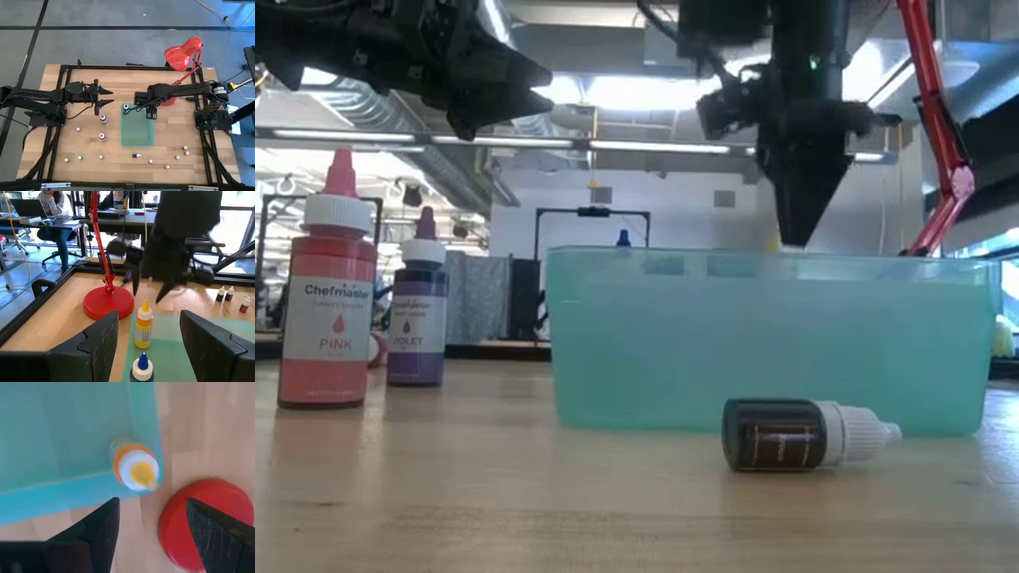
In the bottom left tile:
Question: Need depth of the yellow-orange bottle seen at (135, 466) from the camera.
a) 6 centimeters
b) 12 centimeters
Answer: b

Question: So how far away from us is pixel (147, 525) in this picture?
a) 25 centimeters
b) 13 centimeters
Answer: a

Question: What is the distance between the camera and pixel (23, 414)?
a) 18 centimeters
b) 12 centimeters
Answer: a

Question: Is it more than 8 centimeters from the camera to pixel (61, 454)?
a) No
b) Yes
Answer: b

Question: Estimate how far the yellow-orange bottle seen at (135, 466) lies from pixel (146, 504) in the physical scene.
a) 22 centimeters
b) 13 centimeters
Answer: b

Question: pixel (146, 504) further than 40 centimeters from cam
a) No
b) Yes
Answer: a

